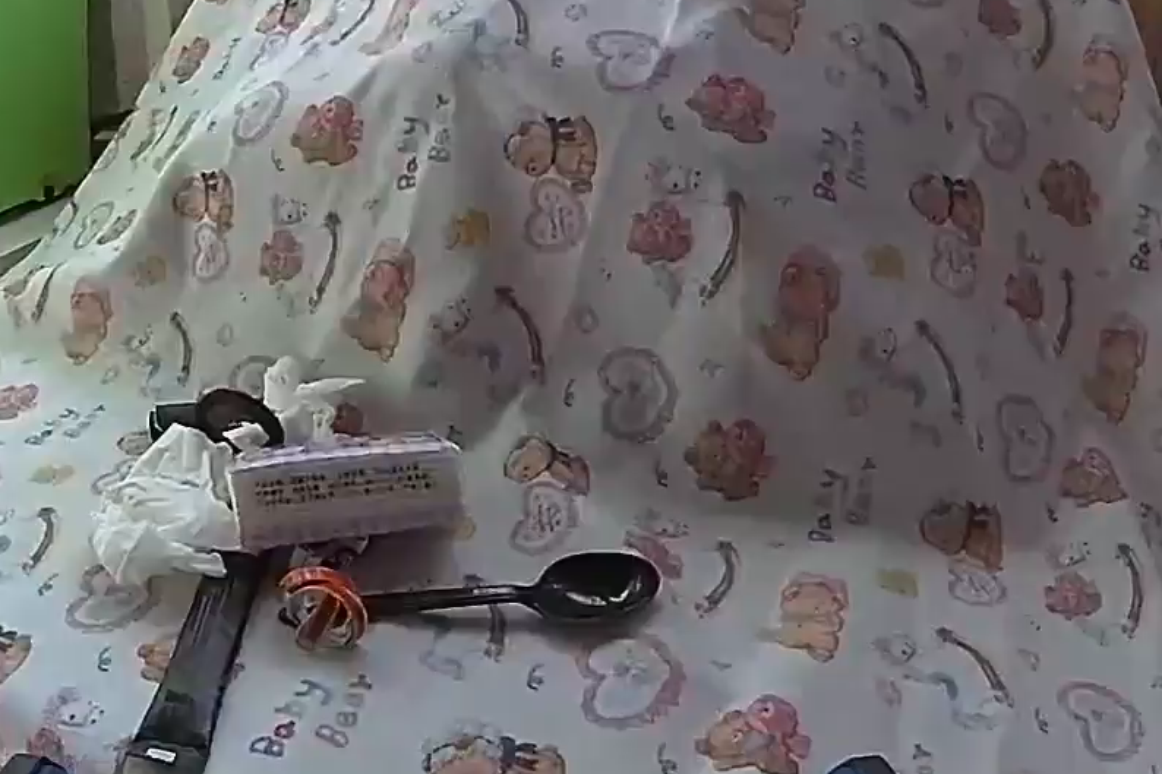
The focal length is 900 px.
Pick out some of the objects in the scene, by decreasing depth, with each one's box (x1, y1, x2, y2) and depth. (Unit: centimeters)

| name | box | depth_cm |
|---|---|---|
| crumpled white tissue | [262, 357, 363, 443] | 34.5 |
| crumpled white tissue | [91, 424, 239, 587] | 29.8 |
| small white box | [228, 435, 462, 552] | 27.7 |
| black spoon | [363, 552, 661, 625] | 27.6 |

